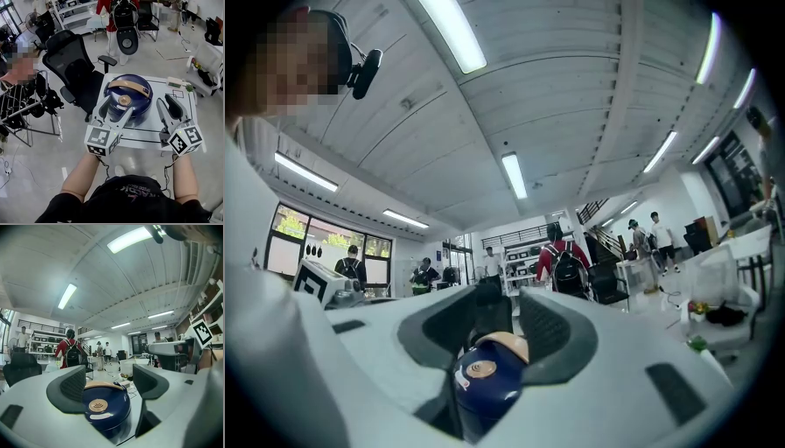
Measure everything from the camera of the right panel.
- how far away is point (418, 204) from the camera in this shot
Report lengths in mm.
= 2722
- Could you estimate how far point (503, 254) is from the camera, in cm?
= 343.6
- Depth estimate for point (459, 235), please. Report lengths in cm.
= 434.2
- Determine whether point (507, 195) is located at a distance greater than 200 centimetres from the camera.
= yes
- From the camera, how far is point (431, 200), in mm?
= 2734
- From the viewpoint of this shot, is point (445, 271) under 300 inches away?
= yes
